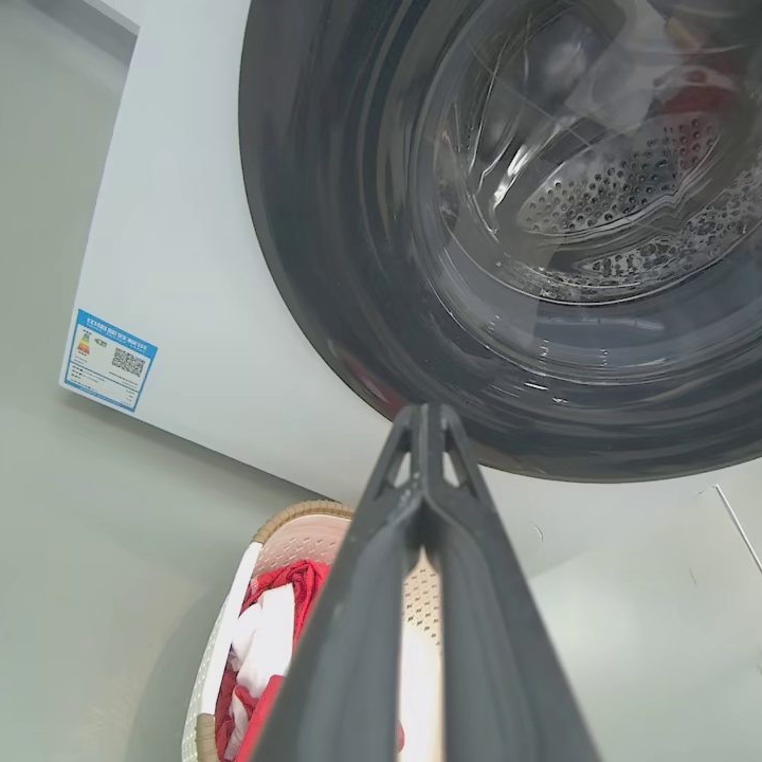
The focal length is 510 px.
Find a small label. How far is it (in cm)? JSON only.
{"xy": [109, 363], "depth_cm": 47.8}
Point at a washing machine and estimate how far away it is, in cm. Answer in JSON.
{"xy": [627, 223], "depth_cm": 38.4}
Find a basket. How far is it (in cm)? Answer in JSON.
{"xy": [303, 532], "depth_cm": 45.6}
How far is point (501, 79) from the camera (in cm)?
31.1
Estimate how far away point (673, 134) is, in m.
0.332
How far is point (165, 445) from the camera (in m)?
0.558
